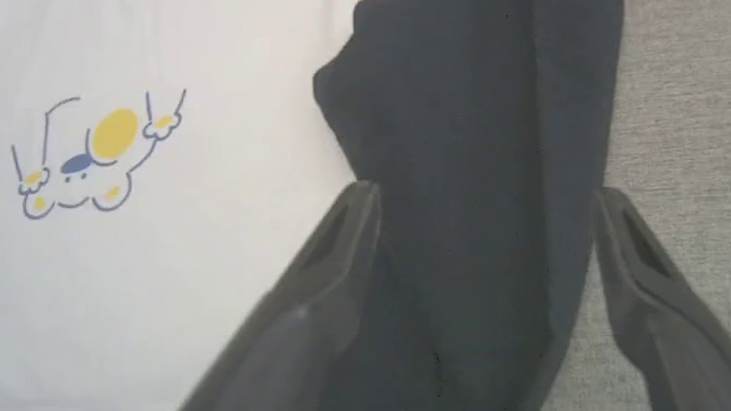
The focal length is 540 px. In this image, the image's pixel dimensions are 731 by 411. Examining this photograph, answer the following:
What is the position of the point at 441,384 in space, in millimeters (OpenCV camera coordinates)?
(24, 54, 168)

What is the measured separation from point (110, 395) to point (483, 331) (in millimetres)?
139

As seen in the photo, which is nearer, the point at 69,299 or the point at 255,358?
the point at 255,358

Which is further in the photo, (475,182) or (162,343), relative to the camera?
(162,343)

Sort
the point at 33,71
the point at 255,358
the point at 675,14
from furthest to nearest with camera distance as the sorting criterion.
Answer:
1. the point at 33,71
2. the point at 675,14
3. the point at 255,358

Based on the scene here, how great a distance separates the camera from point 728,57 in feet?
0.526

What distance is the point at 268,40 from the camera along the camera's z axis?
0.765 ft

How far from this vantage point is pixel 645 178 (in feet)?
0.534

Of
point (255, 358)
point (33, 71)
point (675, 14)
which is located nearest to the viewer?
point (255, 358)

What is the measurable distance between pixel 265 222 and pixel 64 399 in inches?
3.87

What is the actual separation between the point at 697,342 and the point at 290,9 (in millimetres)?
210

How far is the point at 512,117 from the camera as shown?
0.179 metres

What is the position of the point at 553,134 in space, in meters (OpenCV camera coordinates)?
(0.060, -0.022, 0.164)

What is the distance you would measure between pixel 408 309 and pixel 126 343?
0.364 feet

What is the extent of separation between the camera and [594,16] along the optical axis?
17.0cm

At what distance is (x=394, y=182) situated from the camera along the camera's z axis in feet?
0.601

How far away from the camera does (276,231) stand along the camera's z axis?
0.681 feet

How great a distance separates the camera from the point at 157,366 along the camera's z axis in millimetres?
212

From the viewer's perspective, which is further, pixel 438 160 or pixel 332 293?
pixel 438 160

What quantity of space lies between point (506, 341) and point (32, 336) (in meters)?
0.186

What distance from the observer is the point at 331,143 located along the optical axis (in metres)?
0.208

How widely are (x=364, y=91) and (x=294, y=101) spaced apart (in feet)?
0.120

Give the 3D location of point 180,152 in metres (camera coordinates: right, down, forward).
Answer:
(-0.074, -0.022, 0.234)
